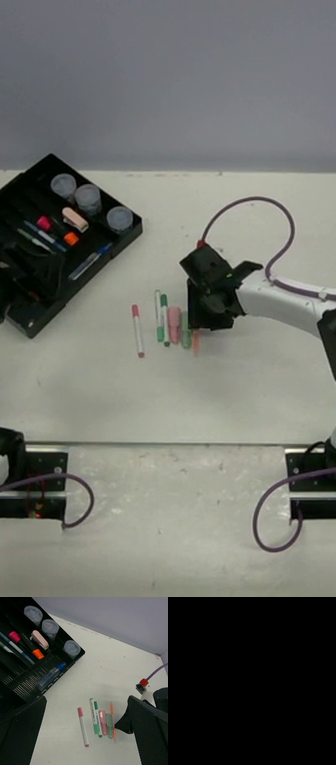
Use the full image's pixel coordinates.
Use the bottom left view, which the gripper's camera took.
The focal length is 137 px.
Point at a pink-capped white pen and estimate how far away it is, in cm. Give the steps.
Location: (83, 731)
Edges: (79, 707), (87, 746)
Size in the image = sqrt((87 - 79)^2 + (746 - 707)^2) = 40 px
Physical size: about 12.2 cm
Depth = focal length * physical size / size in the image = 137 * 12.2 / 40 = 41.8 cm
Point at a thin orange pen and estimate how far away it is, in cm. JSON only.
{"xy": [111, 710], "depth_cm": 52.4}
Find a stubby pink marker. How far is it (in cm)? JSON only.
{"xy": [103, 722], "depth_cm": 47.2}
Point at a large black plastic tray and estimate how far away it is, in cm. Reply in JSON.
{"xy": [21, 689], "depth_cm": 38.2}
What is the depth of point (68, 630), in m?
0.592
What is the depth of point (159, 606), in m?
0.623
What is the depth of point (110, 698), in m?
0.550
